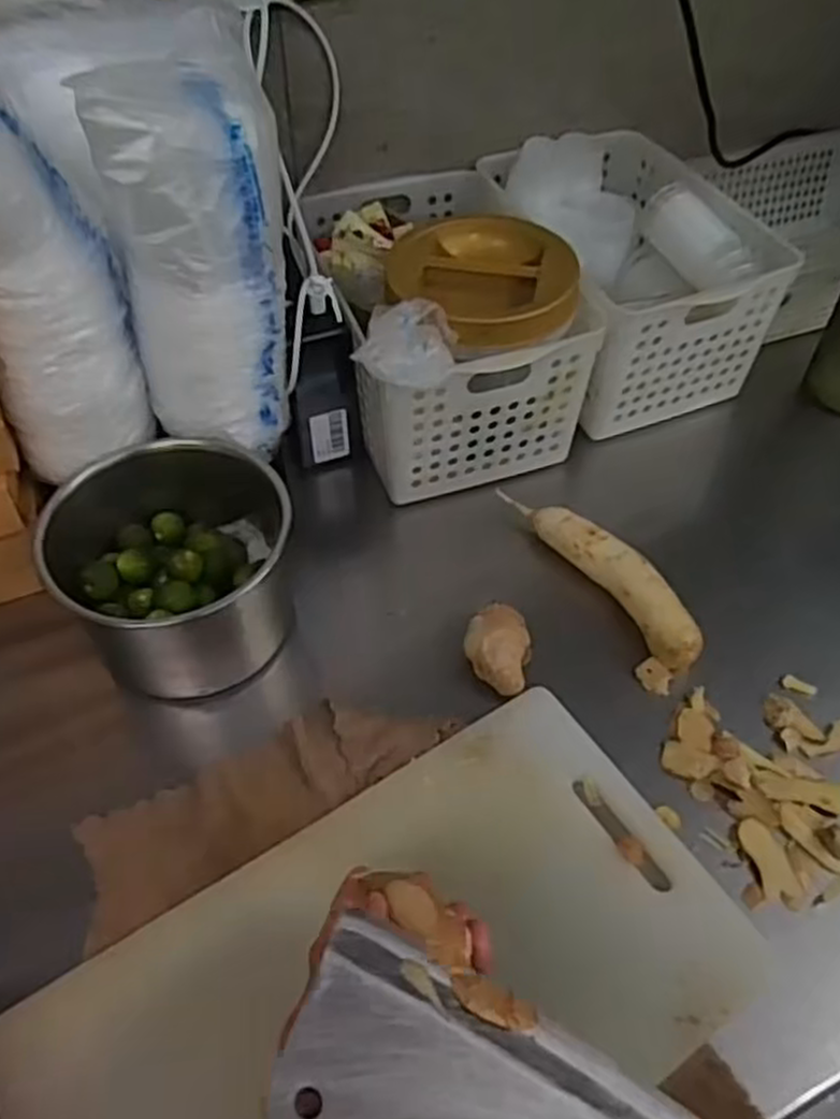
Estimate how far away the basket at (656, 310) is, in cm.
73.3
